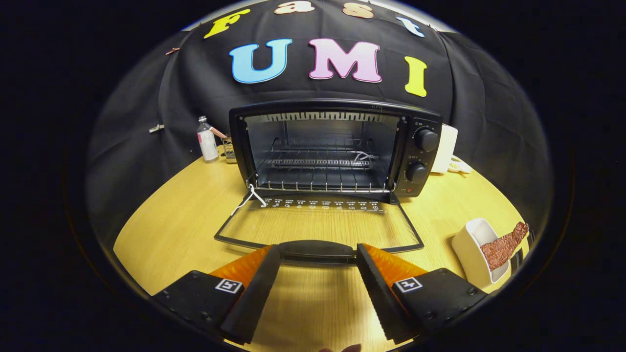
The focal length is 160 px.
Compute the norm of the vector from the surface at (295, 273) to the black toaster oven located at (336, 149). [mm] 331 mm
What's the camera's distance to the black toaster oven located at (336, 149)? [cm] 39.8 cm
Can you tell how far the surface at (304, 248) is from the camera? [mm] 150 mm
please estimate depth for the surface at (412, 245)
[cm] 17.7 cm
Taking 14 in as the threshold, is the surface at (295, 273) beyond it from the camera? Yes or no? no
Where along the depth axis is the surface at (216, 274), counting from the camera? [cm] 7.6 cm
